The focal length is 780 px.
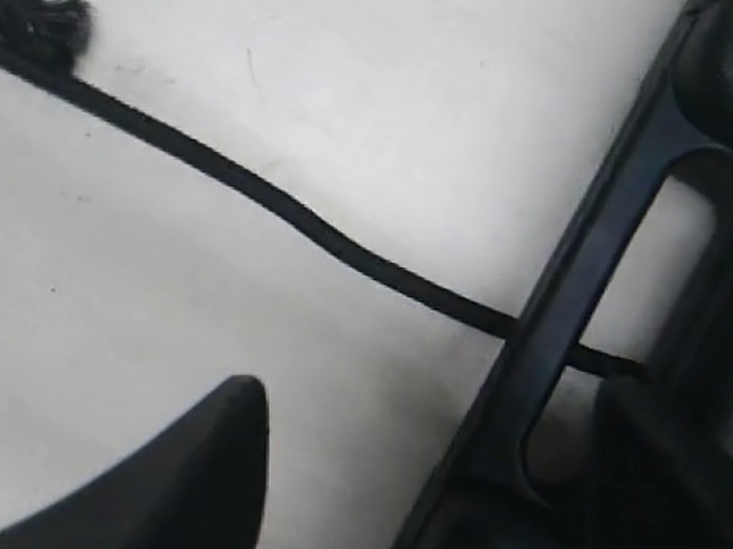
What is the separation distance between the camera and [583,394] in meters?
0.218

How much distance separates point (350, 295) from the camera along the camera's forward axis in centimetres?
22.0

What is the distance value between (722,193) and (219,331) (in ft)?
0.471

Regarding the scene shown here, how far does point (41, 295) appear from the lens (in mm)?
224

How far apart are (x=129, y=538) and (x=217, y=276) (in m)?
0.151

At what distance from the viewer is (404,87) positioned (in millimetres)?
219

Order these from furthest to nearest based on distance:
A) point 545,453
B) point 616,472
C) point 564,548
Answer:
point 545,453 → point 564,548 → point 616,472

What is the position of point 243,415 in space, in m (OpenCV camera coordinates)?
(-0.016, 0.018, 0.103)

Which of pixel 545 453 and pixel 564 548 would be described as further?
pixel 545 453

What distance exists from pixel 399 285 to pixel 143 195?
3.01 inches

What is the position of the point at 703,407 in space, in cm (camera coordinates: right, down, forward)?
(7.6, 3.0, 17.4)

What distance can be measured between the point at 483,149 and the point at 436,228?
26mm

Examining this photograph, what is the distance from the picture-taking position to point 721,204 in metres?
0.212

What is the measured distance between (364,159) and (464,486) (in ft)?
0.305

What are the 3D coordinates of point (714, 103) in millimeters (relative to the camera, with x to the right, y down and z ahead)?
(81, -40, 178)

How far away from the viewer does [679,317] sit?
0.209 meters

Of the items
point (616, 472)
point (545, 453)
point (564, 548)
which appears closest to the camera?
point (616, 472)

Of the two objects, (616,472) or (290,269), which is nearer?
(616,472)

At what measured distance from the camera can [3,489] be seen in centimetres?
22.3

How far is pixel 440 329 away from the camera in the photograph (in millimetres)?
220

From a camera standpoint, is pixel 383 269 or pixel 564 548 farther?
pixel 383 269

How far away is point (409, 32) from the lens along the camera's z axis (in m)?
0.220

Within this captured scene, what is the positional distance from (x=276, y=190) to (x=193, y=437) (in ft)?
0.425
